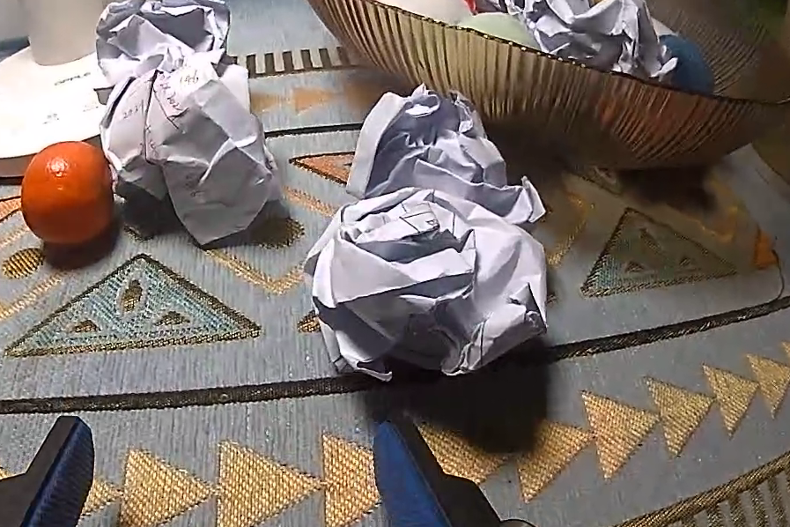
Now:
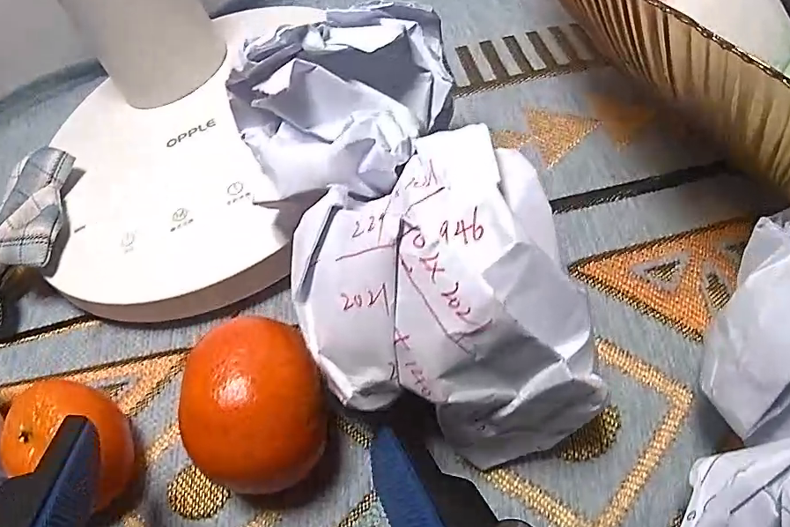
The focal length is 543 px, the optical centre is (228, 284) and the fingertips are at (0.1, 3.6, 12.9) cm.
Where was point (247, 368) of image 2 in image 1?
[67, 156]
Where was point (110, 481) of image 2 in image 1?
out of view
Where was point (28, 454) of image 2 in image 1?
out of view
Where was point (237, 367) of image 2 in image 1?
[61, 154]
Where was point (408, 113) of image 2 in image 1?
[191, 50]
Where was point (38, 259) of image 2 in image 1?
out of view
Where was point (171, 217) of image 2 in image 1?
[45, 117]
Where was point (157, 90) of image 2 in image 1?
[58, 50]
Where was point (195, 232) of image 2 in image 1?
[58, 125]
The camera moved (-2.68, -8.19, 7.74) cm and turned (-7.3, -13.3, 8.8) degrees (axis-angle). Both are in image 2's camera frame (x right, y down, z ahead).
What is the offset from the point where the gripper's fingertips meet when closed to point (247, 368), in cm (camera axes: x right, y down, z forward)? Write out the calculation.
Match in image 1: (67, 156)
Lens distortion: small
Corrected for the turn = (67, 156) rotated by (7.3, 13.3, -8.8) degrees = (171, 105)
Parallax in y = 105 - 368 = -263 px
Pixels from centre = 105 - 284 = -179 px
Depth = (focal length * move down - pixels from centre * move ahead) / parallax = (543 * (-8.19) - (-179) * 7.74) / (-263) = (-4447.17 - (-1385.46)) / (-263) = -3061.71 / (-263) = 11.6 cm
Right of the camera = (x - centre x) * depth / focal length = (247 - 228) * 11.6 / 543 = 0.4 cm
Down from the camera = (y - centre y) * depth / focal length = (368 - 284) * 11.6 / 543 = 1.8 cm
Offset = (right, down, depth) - fingertips = (0.4, 1.8, 11.6) - (0.1, 3.6, 12.9) = (0.3, -1.8, -1.3) cm
Is that point where the fingertips would close? no
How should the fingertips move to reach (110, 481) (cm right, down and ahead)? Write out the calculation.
Match in image 1: out of view, so can't triangulate
Depth by eye ~ 13.6 cm
Right of the camera ~ -3.1 cm
Down from the camera ~ 5.3 cm
Offset = (right, down, depth) - fingertips = (-3.1, 5.3, 13.6) - (0.1, 3.6, 12.9) = (-3.2, 1.7, 0.7) cm
Is that point where the fingertips would close? maybe
